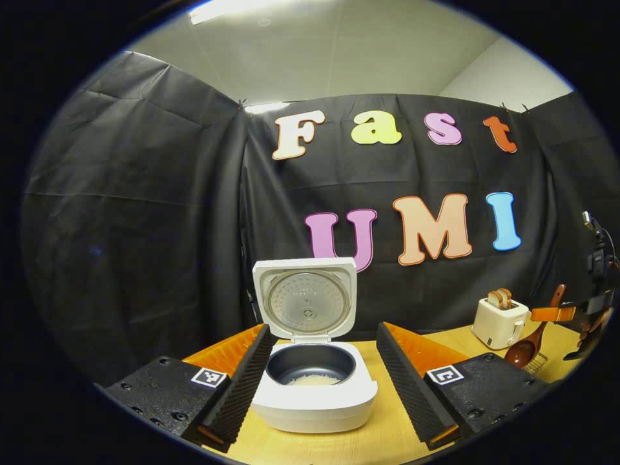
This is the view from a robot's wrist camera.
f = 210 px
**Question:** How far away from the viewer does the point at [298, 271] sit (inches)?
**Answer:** 16.6in.

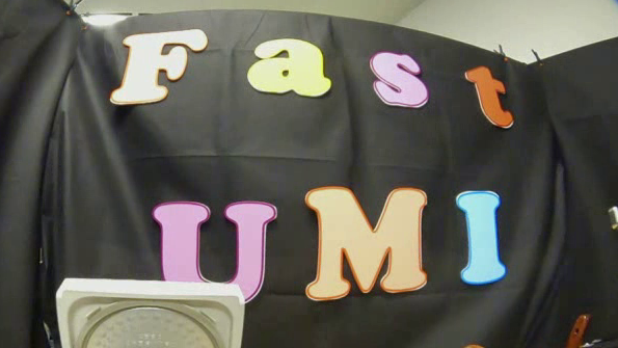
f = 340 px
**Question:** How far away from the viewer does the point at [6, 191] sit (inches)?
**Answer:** 19.2in.

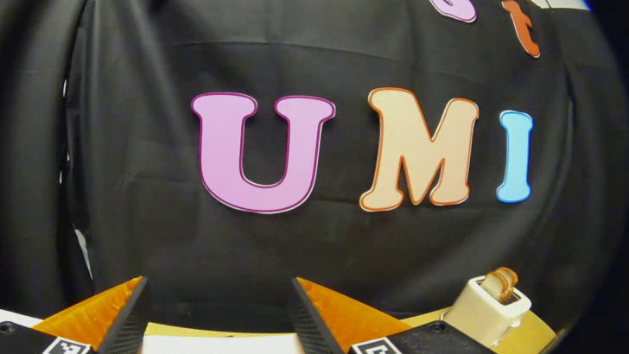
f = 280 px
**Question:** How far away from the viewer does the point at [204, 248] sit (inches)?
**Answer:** 21.3in.

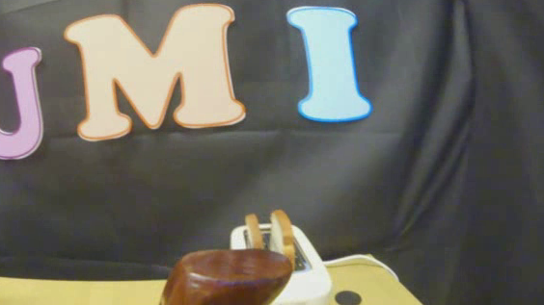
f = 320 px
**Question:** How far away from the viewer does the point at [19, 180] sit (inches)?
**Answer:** 21.3in.

